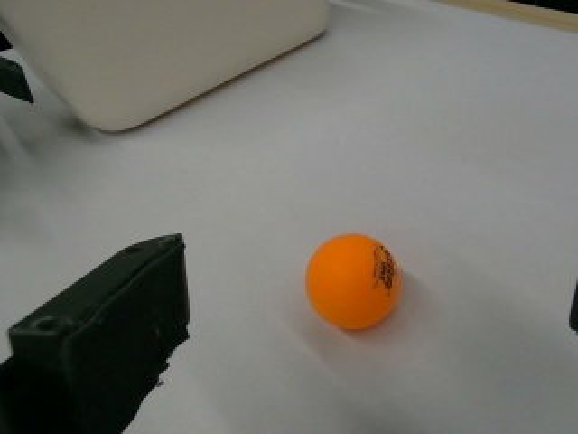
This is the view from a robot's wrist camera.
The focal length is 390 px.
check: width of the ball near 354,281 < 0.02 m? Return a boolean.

false

